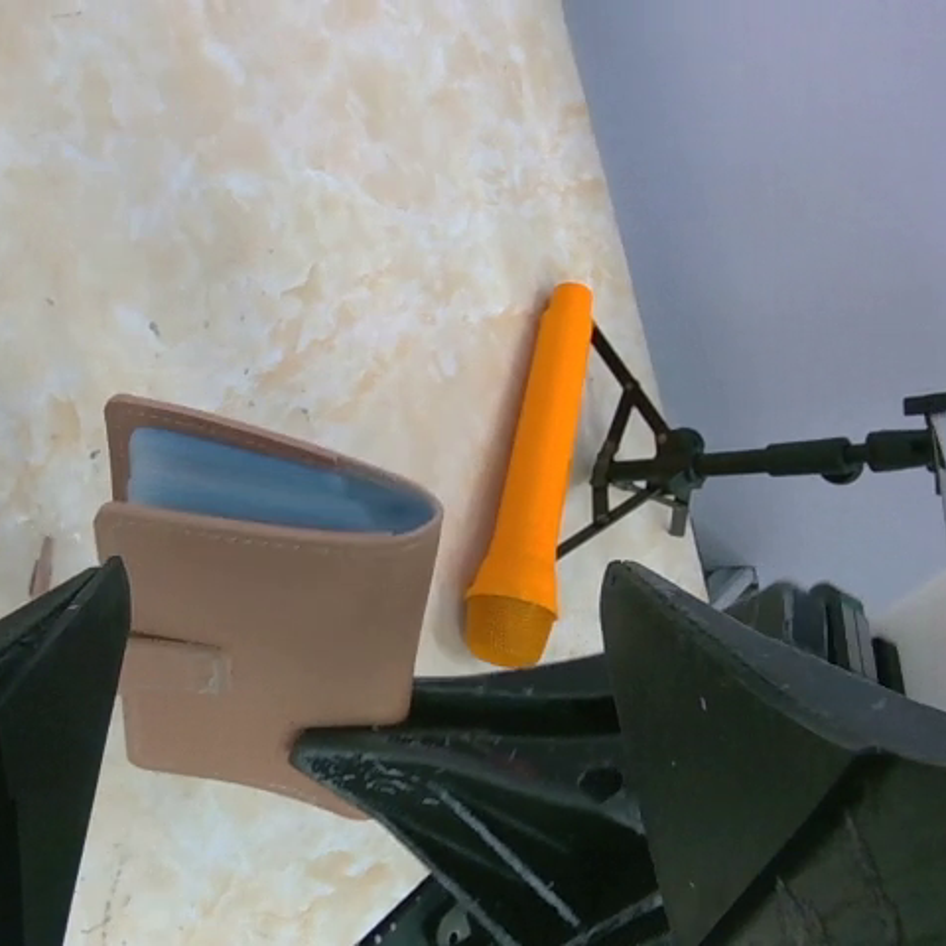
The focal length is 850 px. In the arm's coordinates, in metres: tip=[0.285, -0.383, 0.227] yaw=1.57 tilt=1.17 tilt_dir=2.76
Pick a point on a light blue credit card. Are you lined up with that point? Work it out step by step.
Light blue credit card: at (272, 483)
Spot straight below the gripper: (234, 586)
Gap right in the picture: about 0.007 m
Gap up in the picture: about 0.023 m
Picture right, in the arm's axes = (cos(yaw), sin(yaw)) = (cos(1.57), sin(1.57)) = (0.001, 1.000)
Picture up, in the arm's axes = (-sin(yaw), cos(yaw)) = (-1.000, 0.001)
Move = gap right * picture right + gap up * picture up = 0.007 * (0.001, 1.000) + 0.023 * (-1.000, 0.001) = (-0.023, 0.007) m
Goal = tip + move = (0.285, -0.383) + (-0.023, 0.007) = (0.262, -0.376) m
Distance to move = sqrt((-0.023)^2 + 0.007^2) = 0.024 m
Lined up (within 0.02 m)? 0.024 >= 0.02, so no
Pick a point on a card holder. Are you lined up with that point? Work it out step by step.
Card holder: at (272, 611)
Spot straight below the gripper: (234, 586)
Gap right in the picture: about 0.010 m
Gap up in the picture: about -0.005 m
Picture right, in the arm's axes = (cos(yaw), sin(yaw)) = (cos(1.57), sin(1.57)) = (0.001, 1.000)
Picture up, in the arm's axes = (-sin(yaw), cos(yaw)) = (-1.000, 0.001)
Move = gap right * picture right + gap up * picture up = 0.010 * (0.001, 1.000) + (-0.005) * (-1.000, 0.001) = (0.005, 0.010) m
Goal = tip + move = (0.285, -0.383) + (0.005, 0.010) = (0.290, -0.373) m
Distance to move = sqrt(0.005^2 + 0.010^2) = 0.011 m
Lined up (within 0.02 m)? 0.011 < 0.02, so yes
